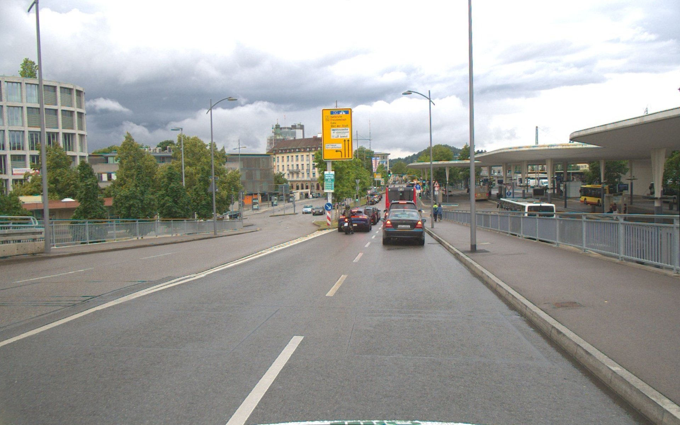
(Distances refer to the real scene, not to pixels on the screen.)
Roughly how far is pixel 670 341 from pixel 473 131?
1192 cm

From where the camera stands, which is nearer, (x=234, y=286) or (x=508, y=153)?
(x=234, y=286)

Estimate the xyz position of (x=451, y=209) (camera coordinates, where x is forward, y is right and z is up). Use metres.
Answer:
(52.08, 9.59, -0.07)

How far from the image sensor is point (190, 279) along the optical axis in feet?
37.6

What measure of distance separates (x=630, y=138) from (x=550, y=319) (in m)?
24.4

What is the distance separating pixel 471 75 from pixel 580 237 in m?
5.41

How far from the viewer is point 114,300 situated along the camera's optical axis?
8764 mm

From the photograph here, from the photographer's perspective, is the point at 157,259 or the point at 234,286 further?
the point at 157,259

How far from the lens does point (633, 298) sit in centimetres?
792

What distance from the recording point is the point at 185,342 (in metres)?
6.26

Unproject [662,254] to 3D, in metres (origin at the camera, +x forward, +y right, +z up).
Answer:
(10.64, 5.90, -0.80)

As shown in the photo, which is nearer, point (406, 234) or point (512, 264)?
point (512, 264)

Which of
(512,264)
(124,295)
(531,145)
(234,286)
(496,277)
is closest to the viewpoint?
(124,295)

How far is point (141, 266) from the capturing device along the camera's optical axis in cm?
1452

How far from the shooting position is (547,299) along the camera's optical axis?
851cm

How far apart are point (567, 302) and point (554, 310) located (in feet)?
2.30

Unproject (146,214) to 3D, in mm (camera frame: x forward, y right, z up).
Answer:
(32602, -11367, -314)

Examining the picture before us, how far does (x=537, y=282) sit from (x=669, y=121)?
50.3ft

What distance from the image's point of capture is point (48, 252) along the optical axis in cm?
1900

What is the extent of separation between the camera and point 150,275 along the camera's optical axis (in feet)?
41.3

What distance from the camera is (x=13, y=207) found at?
69.0 ft

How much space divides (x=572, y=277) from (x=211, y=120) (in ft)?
101

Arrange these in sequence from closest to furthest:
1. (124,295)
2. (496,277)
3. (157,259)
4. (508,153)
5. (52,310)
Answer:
(52,310)
(124,295)
(496,277)
(157,259)
(508,153)
